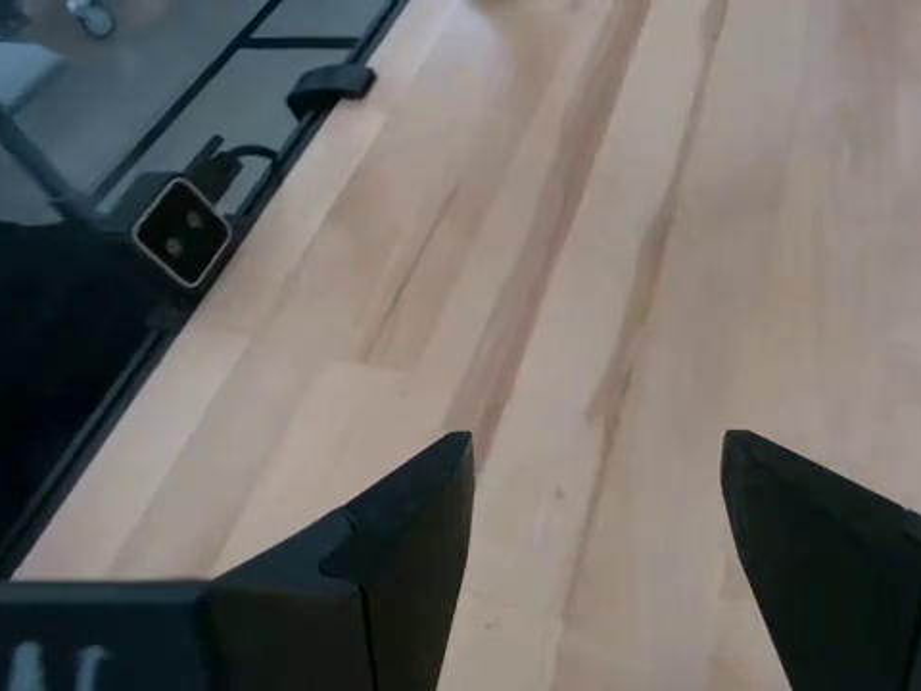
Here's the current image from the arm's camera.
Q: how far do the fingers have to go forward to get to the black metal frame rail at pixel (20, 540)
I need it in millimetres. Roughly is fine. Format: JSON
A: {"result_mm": 125}
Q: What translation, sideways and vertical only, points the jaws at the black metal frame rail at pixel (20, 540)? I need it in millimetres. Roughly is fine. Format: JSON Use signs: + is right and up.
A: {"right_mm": -235, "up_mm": -116}
